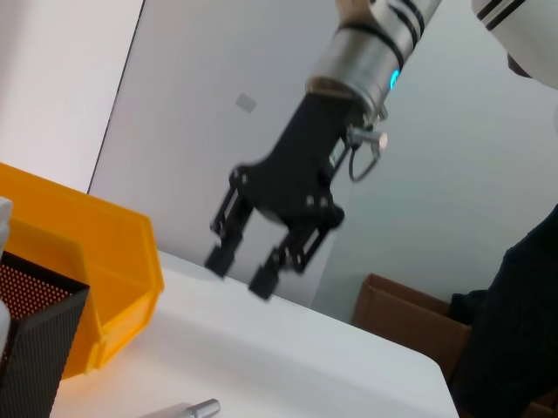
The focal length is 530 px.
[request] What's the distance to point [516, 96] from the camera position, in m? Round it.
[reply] 2.4
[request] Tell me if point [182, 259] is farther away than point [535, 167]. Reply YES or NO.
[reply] NO
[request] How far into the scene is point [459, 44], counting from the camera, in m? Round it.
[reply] 2.4
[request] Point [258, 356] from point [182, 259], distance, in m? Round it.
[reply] 0.3
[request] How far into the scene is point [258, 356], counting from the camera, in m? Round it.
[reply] 0.6
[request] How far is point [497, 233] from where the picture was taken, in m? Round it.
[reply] 2.5
